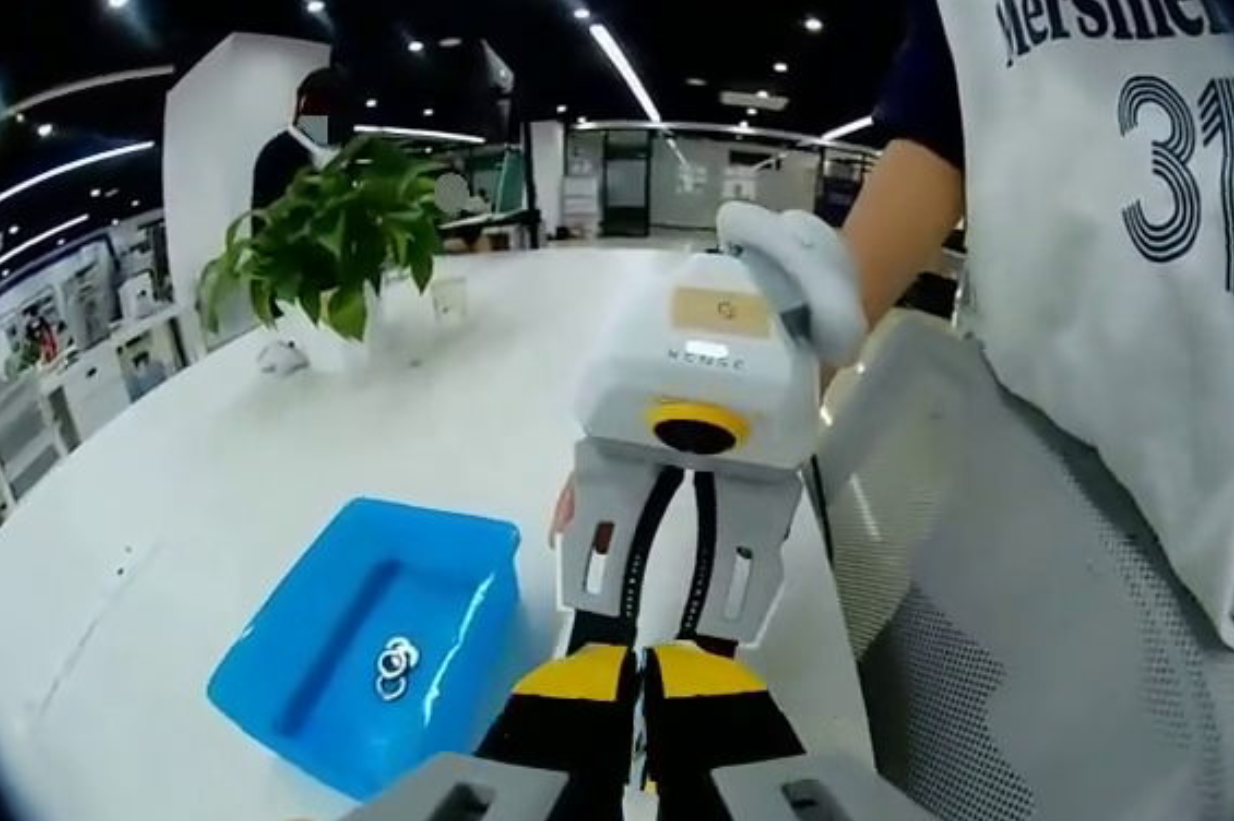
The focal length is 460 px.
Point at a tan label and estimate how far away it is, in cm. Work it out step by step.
Pixel: (717, 311)
Edges: (671, 305), (769, 317)
Apparent size = √((769 − 671)² + (317 − 305)²) = 99 px
Actual size ≈ 2.7 cm
Depth = focal length × actual size / apparent size = 460 × 2.7 / 99 = 12.5 cm
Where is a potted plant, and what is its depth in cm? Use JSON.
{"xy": [352, 219], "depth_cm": 44.0}
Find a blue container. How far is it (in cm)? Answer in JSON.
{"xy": [372, 667], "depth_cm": 20.5}
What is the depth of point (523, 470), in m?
0.385
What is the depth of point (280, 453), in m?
0.391
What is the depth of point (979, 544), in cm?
22.6
